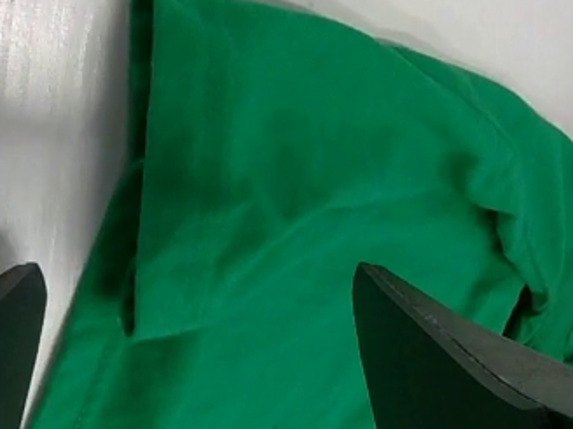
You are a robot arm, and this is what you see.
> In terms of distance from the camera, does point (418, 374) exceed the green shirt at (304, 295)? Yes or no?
No.
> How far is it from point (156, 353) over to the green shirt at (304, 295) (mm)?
70
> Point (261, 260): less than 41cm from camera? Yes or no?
Yes.
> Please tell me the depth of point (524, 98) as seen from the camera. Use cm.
34.3
